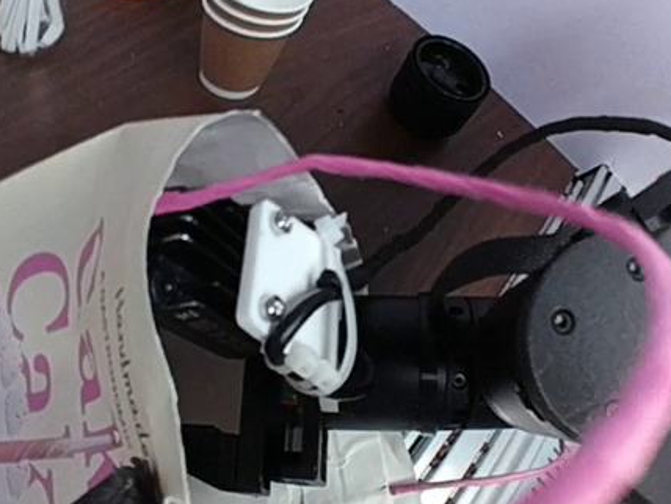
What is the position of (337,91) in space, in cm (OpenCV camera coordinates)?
(0.2, -16.4, 52.6)

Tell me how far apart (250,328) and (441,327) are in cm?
8.5

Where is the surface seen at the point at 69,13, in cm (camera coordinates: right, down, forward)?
(-27.2, -23.8, 45.2)

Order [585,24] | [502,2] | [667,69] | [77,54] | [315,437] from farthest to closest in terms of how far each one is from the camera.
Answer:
[502,2] → [585,24] → [667,69] → [77,54] → [315,437]

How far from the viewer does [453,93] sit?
0.51 m

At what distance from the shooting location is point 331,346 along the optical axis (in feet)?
0.48

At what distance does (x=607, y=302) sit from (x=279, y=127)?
39.7 cm

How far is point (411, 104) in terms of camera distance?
50.8 cm

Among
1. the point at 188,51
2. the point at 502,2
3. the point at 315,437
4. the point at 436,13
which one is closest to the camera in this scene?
the point at 315,437

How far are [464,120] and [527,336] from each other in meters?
0.43

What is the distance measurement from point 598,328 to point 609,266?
0.02 meters

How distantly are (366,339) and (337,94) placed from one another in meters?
0.39

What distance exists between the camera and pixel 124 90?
17.12 inches

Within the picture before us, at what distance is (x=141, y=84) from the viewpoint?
444mm

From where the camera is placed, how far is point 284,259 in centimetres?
14.3

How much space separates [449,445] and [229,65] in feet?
1.19

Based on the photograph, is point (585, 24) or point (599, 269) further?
point (585, 24)

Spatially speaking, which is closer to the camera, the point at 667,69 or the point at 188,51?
the point at 188,51

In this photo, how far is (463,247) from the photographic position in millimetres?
489

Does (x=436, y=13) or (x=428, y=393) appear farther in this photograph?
(x=436, y=13)

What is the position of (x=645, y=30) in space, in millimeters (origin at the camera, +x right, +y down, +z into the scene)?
(367, -261, 513)

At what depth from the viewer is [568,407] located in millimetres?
115

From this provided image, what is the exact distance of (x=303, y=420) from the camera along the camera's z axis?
0.18m
